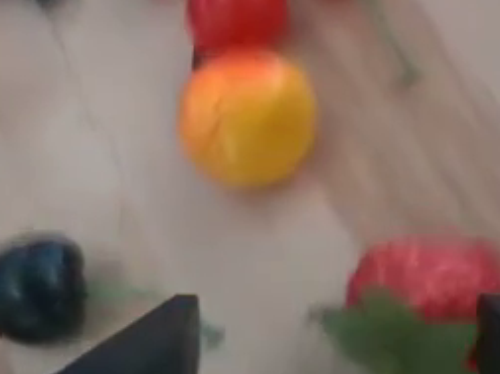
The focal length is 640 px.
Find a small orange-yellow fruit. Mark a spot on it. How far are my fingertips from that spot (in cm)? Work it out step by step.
Where the fingertips would meet: pixel (350, 324), depth ≈ 11.0 cm
Small orange-yellow fruit: pixel (250, 105), depth ≈ 13.5 cm
Ahead = object depth - fingertip depth = 13.5 - 11.0 = 2.5 cm
Right of the fingertips ≈ -1.9 cm
Down from the fingertips ≈ -4.1 cm
Straight-line distance = √(ahead² + right² + down²) = √(2.5² + (-1.9)² + (-4.1)²) = 5.2 cm
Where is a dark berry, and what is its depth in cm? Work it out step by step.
Position in the image: (30, 285)
Edges: (31, 236), (31, 343)
Apparent span = 343 - 236 = 107 px
Physical span ≈ 2.4 cm
Distance = focal length × physical span / apparent span = 640 × 2.4 / 107 = 14.4 cm
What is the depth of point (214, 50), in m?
0.157
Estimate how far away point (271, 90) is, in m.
0.135
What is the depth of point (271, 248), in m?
0.150
